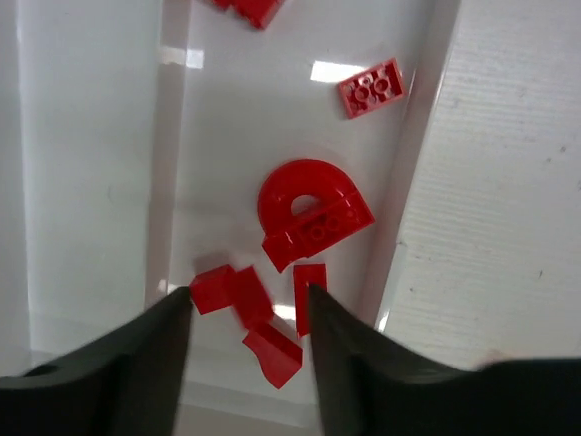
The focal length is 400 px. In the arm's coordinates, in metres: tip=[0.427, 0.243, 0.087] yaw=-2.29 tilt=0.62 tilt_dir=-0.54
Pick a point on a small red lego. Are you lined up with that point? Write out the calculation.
Small red lego: pixel (377, 87)
Where the gripper would land if lowered vertically: (265, 254)
Error right in the picture ≈ 0.048 m
Error up in the picture ≈ 0.077 m
Picture right, in the arm's axes = (cos(yaw), sin(yaw)) = (cos(-2.29), sin(-2.29)) = (-0.659, -0.752)
Picture up, in the arm's axes = (-sin(yaw), cos(yaw)) = (0.752, -0.659)
Move = error right · picture right + error up · picture up = 0.048 · (-0.659, -0.752) + 0.077 · (0.752, -0.659) = (0.026, -0.087) m
New position = tip + move = (0.427, 0.243) + (0.026, -0.087) = (0.453, 0.156) m
Distance to move = √(0.026² + (-0.087)²) = 0.091 m
Lined up (within 0.02 m)? 0.091 ≥ 0.02, so no
